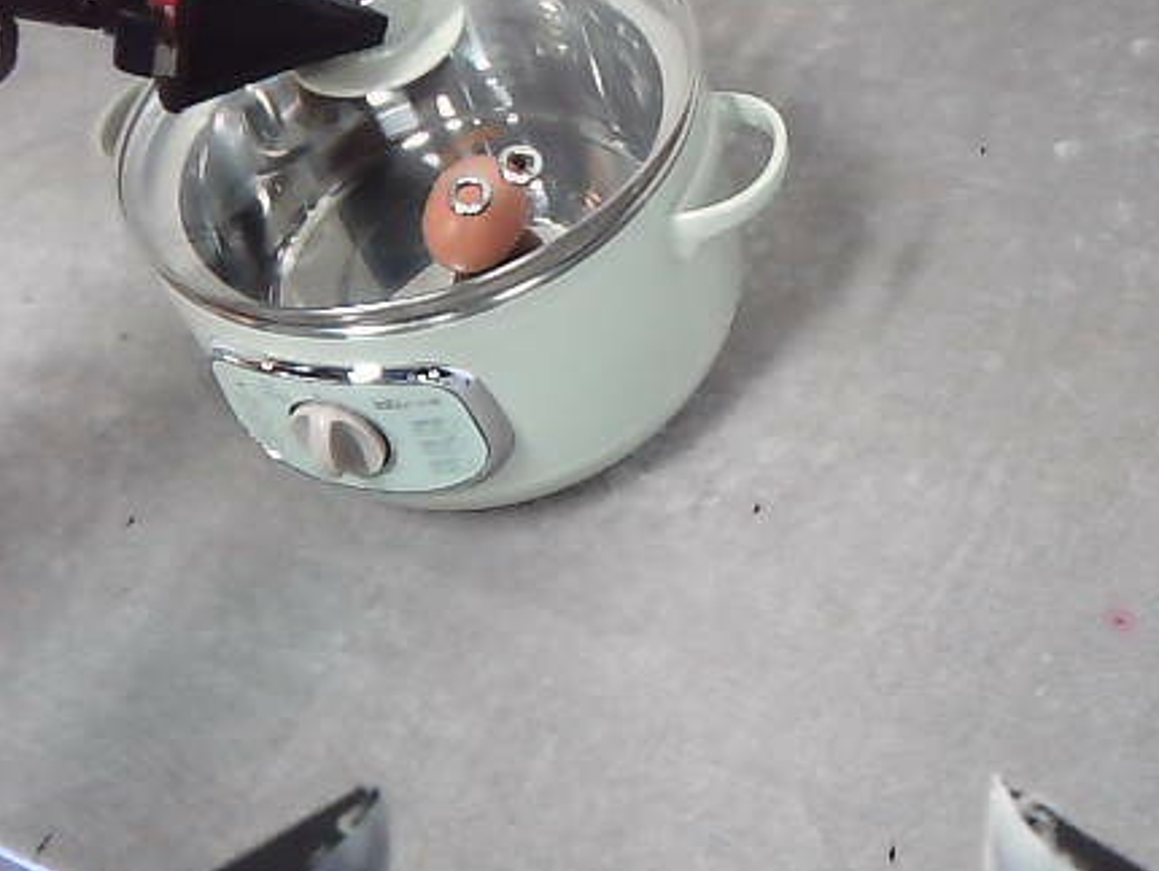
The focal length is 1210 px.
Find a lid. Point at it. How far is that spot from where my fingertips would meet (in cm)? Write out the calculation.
Where the fingertips would meet: pixel (707, 818), depth ≈ 13.4 cm
Lid: pixel (567, 49), depth ≈ 52.8 cm
Forward = object depth - fingertip depth = 52.8 - 13.4 = 39.4 cm
Right of the fingertips ≈ -6.1 cm
Down from the fingertips ≈ -25.7 cm
Distance = √(forward² + right² + down²) = √(39.4² + (-6.1)² + (-25.7)²) = 47.4 cm
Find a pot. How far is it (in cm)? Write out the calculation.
Pixel: (607, 346)
Edge pixels: (210, 363), (722, 92)
Apparent size = √((722 - 210)² + (363 - 92)²) = 579 px
True size ≈ 22.5 cm
Distance from the camera = focal length × true size / apparent size = 1210 × 22.5 / 579 = 47.0 cm
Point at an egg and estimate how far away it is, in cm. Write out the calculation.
Pixel: (467, 219)
Edge pixels: (432, 257), (510, 179)
Apparent size = √((510 - 432)² + (257 - 179)²) = 110 px
True size ≈ 4.8 cm
Distance from the camera = focal length × true size / apparent size = 1210 × 4.8 / 110 = 52.8 cm
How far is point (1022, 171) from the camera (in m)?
0.602
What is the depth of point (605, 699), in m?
0.497
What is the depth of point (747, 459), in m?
0.544
